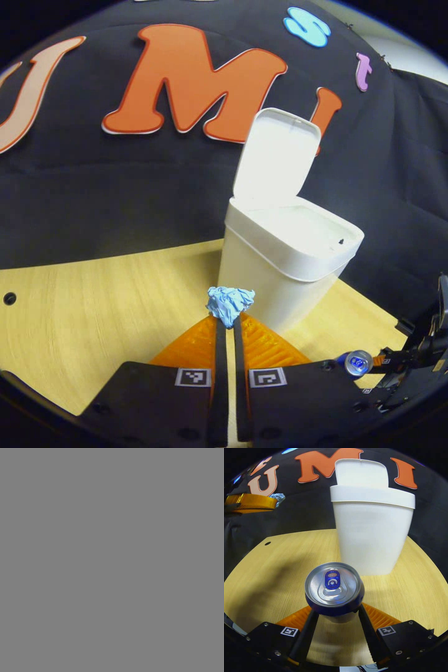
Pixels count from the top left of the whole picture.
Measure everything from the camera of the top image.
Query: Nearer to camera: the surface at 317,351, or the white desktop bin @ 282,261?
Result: The white desktop bin @ 282,261
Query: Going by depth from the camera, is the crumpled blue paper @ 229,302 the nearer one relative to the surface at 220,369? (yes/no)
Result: No
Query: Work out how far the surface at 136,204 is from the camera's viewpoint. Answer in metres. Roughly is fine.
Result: ~0.45 metres
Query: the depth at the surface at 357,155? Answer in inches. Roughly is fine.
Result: ~30 inches
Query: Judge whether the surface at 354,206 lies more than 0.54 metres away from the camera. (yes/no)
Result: Yes
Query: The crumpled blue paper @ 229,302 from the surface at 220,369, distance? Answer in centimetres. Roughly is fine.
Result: ~6 centimetres
